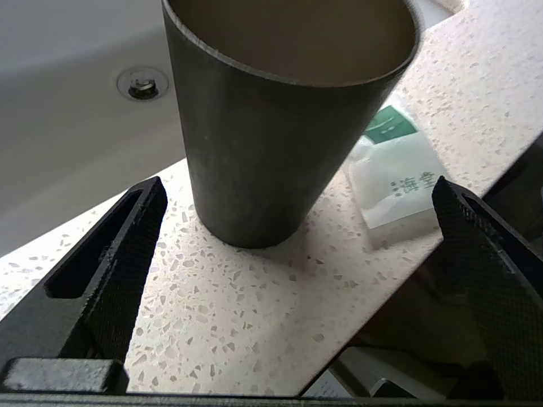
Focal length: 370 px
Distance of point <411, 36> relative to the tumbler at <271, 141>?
approximately 5.2 cm
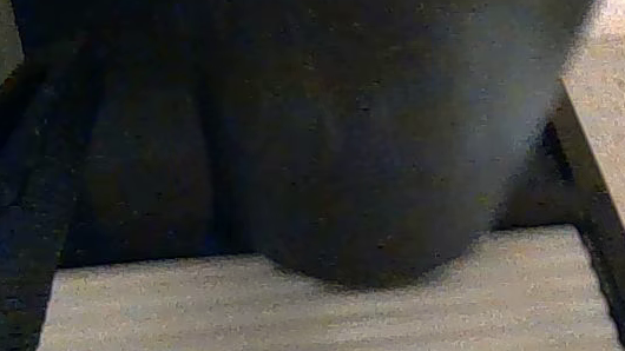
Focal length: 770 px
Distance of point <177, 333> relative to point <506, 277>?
approximately 6.5 cm
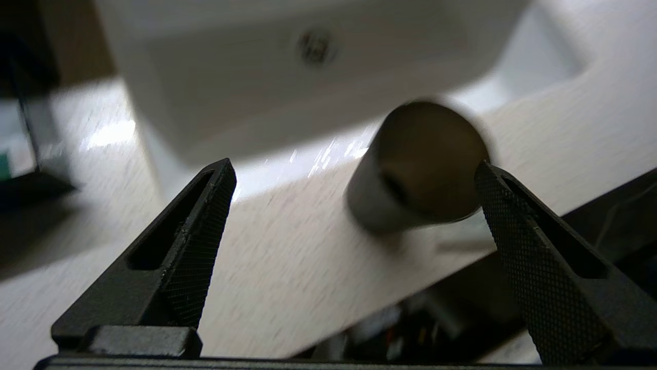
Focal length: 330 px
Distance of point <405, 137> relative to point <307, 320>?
approximately 16.0 cm
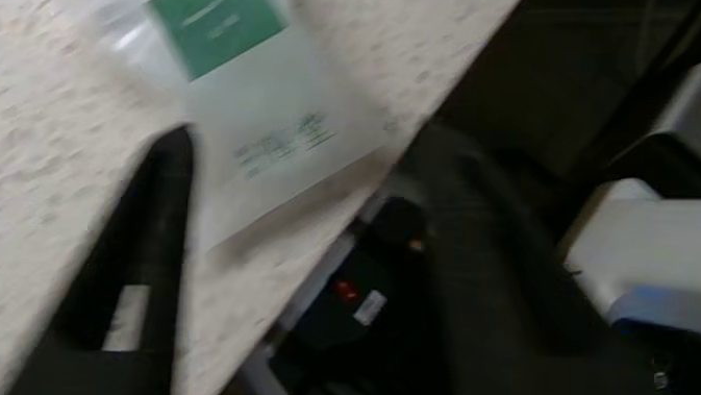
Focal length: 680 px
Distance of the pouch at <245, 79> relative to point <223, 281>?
approximately 6.0 cm
